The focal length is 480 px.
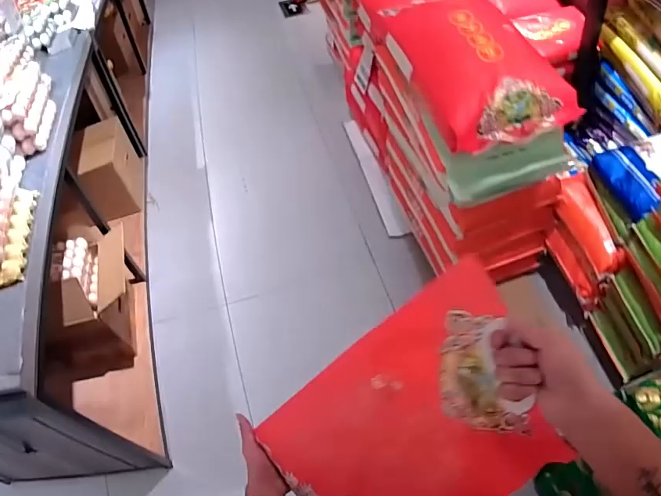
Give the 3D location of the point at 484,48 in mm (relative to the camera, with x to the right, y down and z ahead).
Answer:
(387, -496, 1091)

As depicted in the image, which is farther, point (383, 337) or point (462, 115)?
point (462, 115)

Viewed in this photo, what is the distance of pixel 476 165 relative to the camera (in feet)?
3.825

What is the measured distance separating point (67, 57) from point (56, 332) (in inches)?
39.10

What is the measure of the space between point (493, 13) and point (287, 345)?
126.7 centimetres

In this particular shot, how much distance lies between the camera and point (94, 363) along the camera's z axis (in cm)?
148.5

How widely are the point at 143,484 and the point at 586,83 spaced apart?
2.266 metres

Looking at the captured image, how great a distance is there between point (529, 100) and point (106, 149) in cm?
162.1

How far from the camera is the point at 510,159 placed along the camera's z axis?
116.3cm

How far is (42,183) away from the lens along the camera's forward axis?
1.139 meters

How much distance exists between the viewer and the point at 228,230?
76.99 inches

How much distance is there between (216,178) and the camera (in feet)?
6.979

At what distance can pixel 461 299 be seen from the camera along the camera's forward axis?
0.499 meters

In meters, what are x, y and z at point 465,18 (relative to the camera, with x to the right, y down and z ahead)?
(0.358, -0.607, 1.142)

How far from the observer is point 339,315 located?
5.571ft

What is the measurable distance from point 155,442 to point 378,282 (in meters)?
0.969

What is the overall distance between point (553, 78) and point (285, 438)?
3.371 ft

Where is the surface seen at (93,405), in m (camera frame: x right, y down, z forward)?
(-0.797, 0.554, 1.427)

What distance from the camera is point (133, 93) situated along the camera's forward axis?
2.530 m
